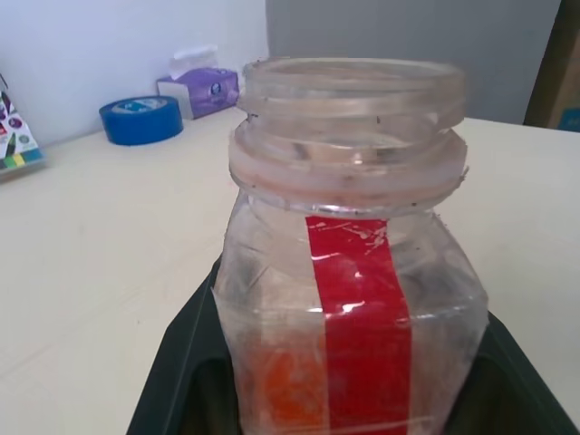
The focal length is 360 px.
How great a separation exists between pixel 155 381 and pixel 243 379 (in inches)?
0.57

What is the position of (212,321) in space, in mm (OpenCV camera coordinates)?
(-15, 19, 67)

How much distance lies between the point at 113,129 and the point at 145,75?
0.525 feet

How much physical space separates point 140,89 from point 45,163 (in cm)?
22.6

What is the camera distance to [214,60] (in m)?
0.677

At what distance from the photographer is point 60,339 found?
23.0cm

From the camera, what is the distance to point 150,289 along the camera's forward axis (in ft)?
0.874

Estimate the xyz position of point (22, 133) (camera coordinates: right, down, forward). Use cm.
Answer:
(-34.3, -10.7, 45.1)

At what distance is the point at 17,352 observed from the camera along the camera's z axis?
0.223 meters

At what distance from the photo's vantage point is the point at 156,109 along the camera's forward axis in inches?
21.43

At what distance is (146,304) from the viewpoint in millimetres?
253

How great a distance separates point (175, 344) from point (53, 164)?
53.1 cm

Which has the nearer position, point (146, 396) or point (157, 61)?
point (146, 396)

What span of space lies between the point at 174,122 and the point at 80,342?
413mm

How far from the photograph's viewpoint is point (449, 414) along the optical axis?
65 millimetres

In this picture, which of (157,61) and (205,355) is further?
(157,61)

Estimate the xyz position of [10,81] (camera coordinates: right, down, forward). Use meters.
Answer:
(-0.391, -0.189, 0.493)

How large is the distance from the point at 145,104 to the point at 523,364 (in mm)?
641

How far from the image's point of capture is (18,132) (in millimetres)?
449

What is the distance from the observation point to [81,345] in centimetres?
22.5
